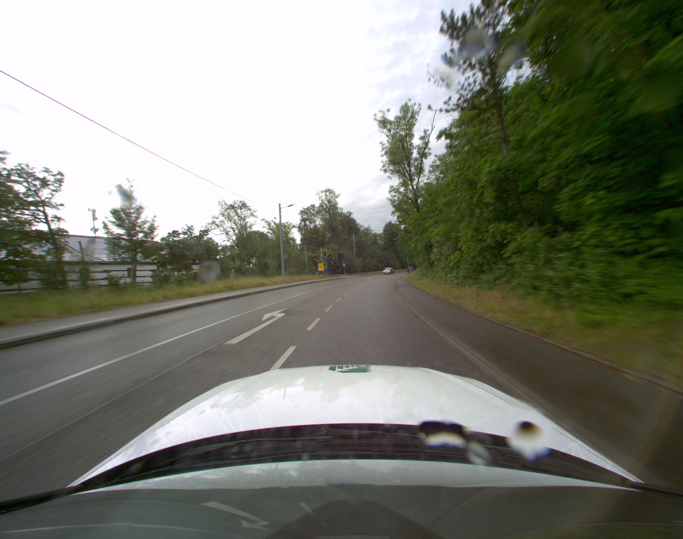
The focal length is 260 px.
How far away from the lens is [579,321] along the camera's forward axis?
431 centimetres

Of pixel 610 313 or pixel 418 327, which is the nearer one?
pixel 610 313

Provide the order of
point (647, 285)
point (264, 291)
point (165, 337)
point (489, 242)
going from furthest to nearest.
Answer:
point (264, 291) > point (489, 242) > point (165, 337) > point (647, 285)

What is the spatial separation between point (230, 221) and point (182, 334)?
208 feet

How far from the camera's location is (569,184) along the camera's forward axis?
5450 millimetres

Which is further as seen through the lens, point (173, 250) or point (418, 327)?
point (173, 250)

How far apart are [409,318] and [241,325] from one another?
4.84m

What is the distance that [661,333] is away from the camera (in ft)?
10.6

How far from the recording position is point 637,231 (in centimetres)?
478

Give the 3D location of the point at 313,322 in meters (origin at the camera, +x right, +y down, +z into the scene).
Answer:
(-0.95, 1.53, 7.29)

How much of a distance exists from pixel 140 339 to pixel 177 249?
4166cm

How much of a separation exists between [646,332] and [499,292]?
4108mm

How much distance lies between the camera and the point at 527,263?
260 inches

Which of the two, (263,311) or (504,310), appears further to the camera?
(263,311)

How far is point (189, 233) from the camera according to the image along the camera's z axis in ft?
133

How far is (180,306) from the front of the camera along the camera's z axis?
10.3 meters

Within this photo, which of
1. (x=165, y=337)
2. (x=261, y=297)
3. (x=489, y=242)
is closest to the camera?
(x=165, y=337)

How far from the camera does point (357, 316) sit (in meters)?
8.18

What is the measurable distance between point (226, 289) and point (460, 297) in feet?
54.2

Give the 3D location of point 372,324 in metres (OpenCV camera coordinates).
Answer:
(0.73, 1.53, 7.03)

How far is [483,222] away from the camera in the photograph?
9.55 meters

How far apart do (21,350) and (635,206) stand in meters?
12.7

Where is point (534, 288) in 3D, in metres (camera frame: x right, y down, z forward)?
(4.69, 0.51, 6.37)
